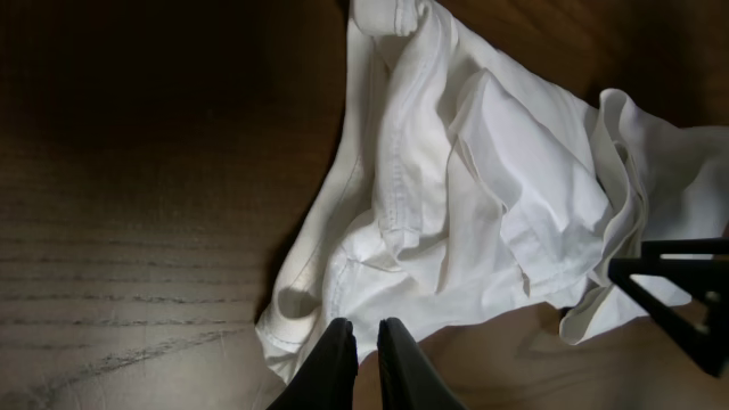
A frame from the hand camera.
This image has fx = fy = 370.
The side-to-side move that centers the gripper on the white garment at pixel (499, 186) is 71 mm to the right.
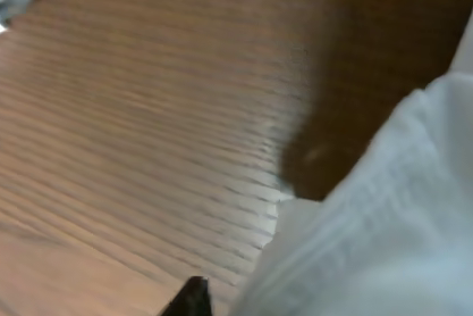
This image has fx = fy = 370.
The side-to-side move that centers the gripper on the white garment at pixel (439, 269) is 52 mm to the right.
